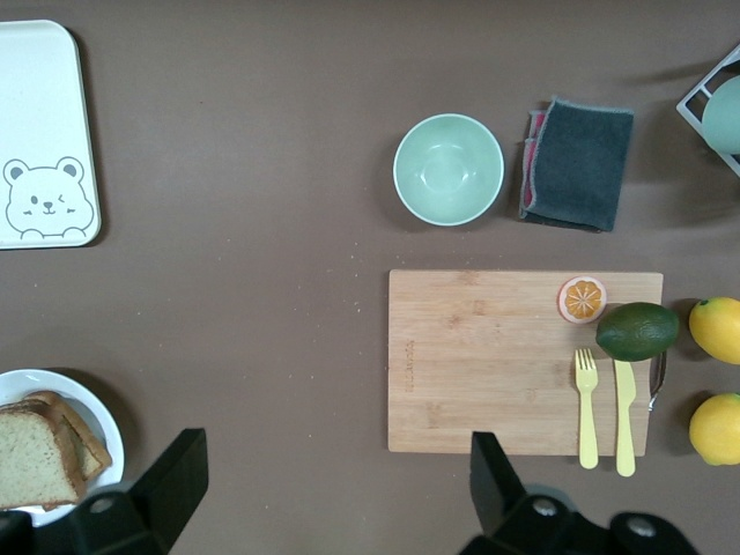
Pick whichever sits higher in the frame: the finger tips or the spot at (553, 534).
the finger tips
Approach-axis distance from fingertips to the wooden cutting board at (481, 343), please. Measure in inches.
15.2 inches
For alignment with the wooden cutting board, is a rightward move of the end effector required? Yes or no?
yes
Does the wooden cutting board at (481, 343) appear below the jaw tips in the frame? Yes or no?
no
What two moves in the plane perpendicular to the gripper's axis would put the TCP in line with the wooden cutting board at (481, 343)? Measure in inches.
5.9 inches to the right, then 2.6 inches down
